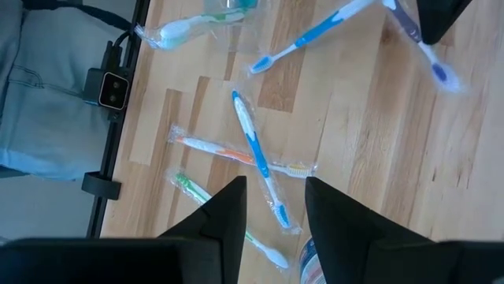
jaw tips to the brush at pixel 193,189 forward along the tool axis (mm): 204
jaw tips to the blue toothbrush at pixel 244,117 forward along the tool axis (mm): 224
jaw tips to the blue handle at pixel 327,24 forward along the tool axis (mm): 251
